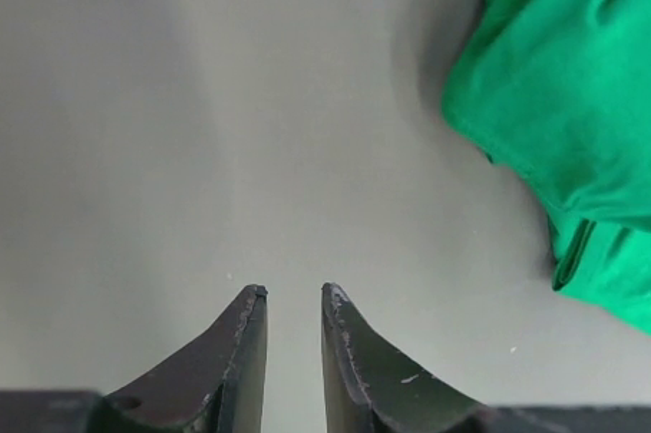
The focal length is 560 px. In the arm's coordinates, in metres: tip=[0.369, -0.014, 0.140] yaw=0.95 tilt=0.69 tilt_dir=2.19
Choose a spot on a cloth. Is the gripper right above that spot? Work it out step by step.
Cloth: pixel (594, 79)
Going straight down, the gripper lands at: (229, 211)
Error right in the image ~ 0.136 m
Error up in the image ~ 0.059 m
Image right, in the arm's axes = (cos(yaw), sin(yaw)) = (cos(0.95), sin(0.95)) = (0.582, 0.813)
Image up, in the arm's axes = (-sin(yaw), cos(yaw)) = (-0.813, 0.582)
Move = error right * image right + error up * image up = 0.136 * (0.582, 0.813) + 0.059 * (-0.813, 0.582) = (0.031, 0.145) m
New position = tip + move = (0.369, -0.014) + (0.031, 0.145) = (0.400, 0.131) m
Distance to move = sqrt(0.031**2 + 0.145**2) = 0.148 m
Lined up (within 0.02 m)? 0.148 >= 0.02, so no
